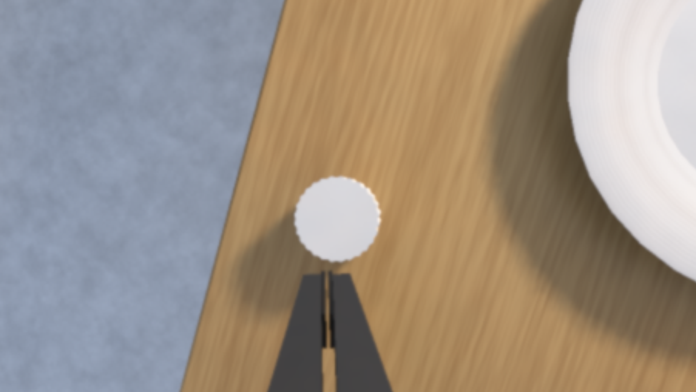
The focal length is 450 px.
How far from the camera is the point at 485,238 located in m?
0.180

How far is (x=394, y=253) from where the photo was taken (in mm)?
183

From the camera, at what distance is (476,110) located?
18.0cm

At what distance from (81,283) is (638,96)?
1.089 meters

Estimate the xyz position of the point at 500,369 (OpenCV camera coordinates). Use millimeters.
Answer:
(60, 69, 180)

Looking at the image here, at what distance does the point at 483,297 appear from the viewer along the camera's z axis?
0.180m

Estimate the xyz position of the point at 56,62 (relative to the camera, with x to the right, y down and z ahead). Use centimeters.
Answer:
(-65.3, -29.7, 96.2)

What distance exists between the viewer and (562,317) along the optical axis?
178mm

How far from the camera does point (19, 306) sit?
97.6 cm

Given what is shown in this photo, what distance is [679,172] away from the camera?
0.550ft

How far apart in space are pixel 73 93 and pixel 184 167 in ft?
1.015

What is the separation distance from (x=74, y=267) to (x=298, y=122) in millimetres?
1000

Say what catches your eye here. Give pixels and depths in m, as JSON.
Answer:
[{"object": "cap", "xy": [337, 218], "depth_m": 0.164}]

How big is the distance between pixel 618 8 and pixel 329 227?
0.410ft

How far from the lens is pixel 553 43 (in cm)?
17.7
